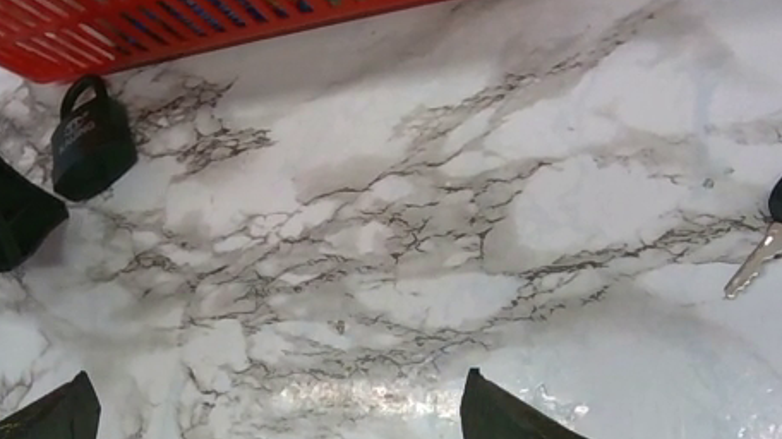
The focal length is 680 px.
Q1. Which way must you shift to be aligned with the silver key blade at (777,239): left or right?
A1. Right.

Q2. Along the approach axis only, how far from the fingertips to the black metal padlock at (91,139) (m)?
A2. 0.267 metres.

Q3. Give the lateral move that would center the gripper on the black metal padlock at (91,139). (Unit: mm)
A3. Left: 123 millimetres.

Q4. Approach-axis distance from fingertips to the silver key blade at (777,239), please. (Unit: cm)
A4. 9.3 centimetres.

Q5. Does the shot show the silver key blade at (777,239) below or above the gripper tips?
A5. Above.

